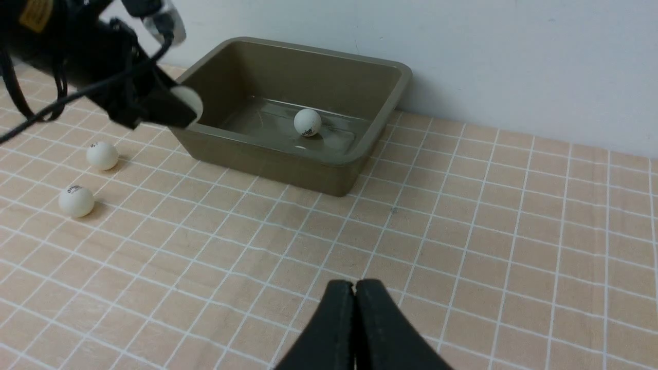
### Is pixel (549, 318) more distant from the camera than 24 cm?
Yes

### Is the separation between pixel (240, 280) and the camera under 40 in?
Yes

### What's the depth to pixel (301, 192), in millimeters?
Depth: 606 mm.

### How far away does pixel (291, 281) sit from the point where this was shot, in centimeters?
Somewhere near 50.9 cm.

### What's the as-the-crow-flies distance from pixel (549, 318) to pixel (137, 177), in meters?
About 0.539 m.

